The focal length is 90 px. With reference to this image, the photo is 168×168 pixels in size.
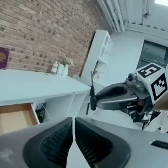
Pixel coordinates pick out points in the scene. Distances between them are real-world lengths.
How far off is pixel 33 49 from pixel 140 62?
121.81 inches

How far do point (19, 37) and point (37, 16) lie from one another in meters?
0.318

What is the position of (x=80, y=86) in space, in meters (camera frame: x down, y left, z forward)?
(0.032, 0.046, 1.174)

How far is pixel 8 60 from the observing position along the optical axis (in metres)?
0.662

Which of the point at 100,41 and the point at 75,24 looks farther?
the point at 100,41

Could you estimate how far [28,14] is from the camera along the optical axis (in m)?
0.610

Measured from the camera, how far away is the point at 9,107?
1.545 ft

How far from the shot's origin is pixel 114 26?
7.817ft

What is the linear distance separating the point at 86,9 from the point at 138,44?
7.069 feet

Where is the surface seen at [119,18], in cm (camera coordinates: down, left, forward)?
(-171.4, -102.2, 189.5)

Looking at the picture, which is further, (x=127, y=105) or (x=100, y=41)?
(x=100, y=41)

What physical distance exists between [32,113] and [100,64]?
7.132 feet

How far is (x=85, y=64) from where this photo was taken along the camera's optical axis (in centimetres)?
199.7

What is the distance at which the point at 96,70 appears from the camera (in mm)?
2416

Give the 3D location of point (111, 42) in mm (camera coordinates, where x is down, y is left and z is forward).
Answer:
(-1107, -778, 2142)

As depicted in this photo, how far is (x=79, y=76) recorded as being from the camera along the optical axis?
202.7cm

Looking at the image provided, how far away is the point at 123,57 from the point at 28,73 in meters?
2.815

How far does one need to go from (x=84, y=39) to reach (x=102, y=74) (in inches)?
47.29

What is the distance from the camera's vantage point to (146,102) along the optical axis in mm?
182

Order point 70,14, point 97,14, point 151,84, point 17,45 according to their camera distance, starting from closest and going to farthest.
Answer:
point 151,84, point 17,45, point 70,14, point 97,14

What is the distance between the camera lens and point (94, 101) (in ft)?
0.712

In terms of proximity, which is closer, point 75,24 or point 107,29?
point 75,24

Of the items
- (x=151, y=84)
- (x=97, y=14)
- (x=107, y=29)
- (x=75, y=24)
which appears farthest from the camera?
(x=107, y=29)
